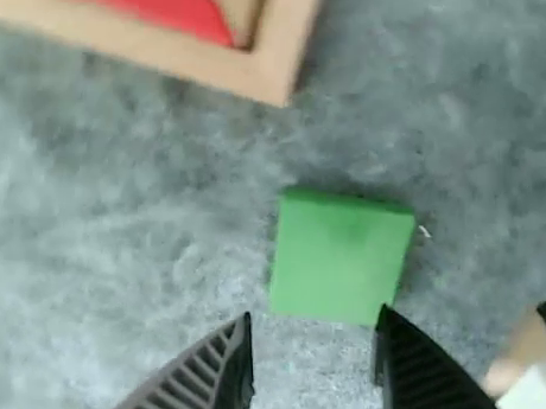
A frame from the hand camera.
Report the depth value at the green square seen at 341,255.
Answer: I'd say 149 mm.
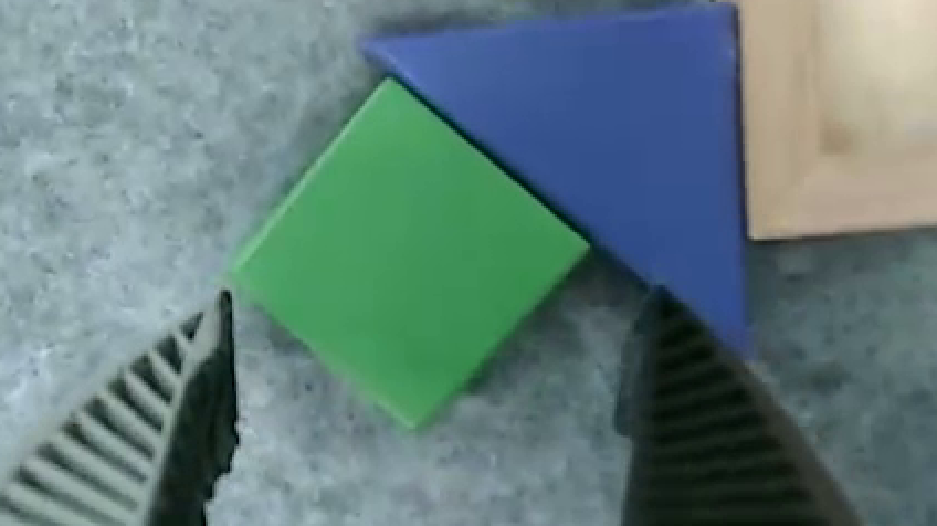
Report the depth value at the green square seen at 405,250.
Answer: I'd say 135 mm.
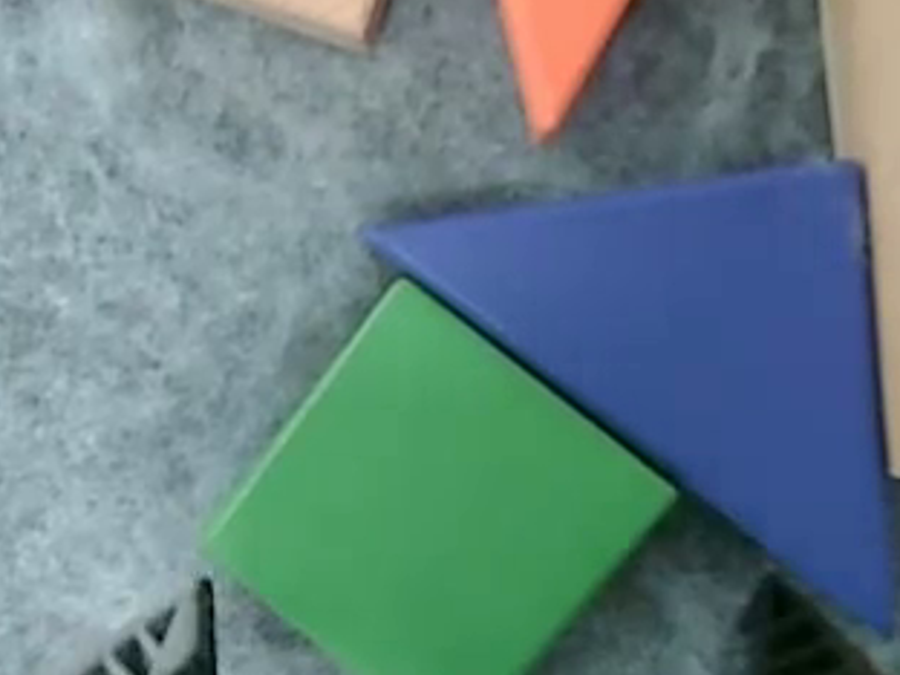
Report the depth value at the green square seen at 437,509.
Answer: I'd say 133 mm.
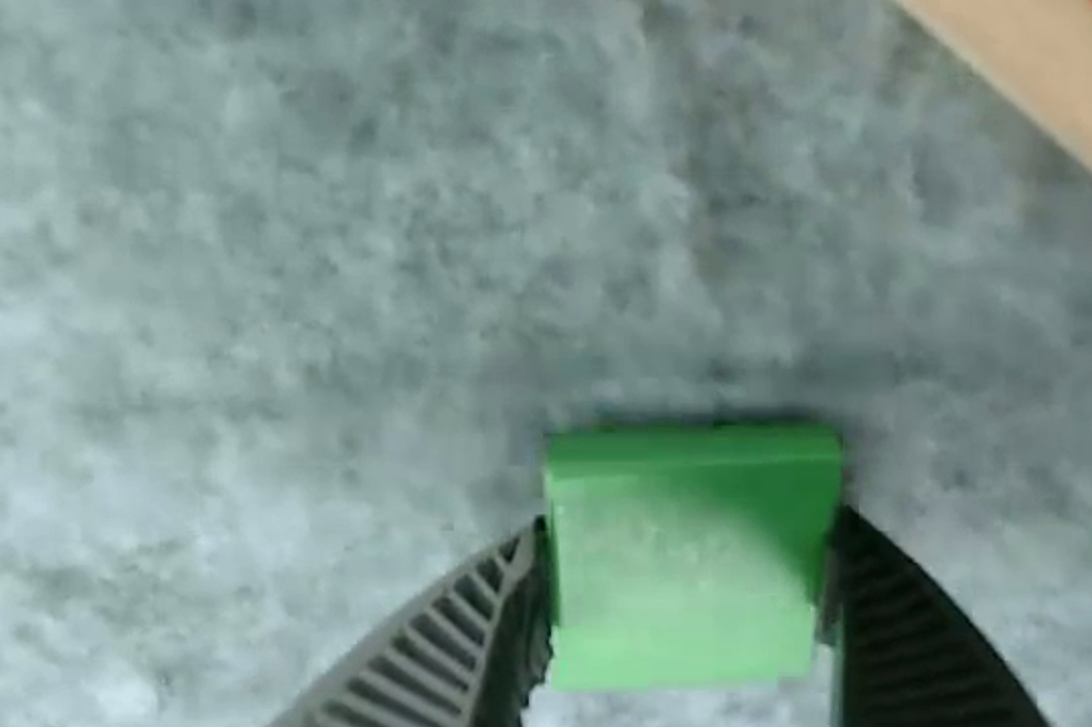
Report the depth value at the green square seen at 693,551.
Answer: I'd say 115 mm.
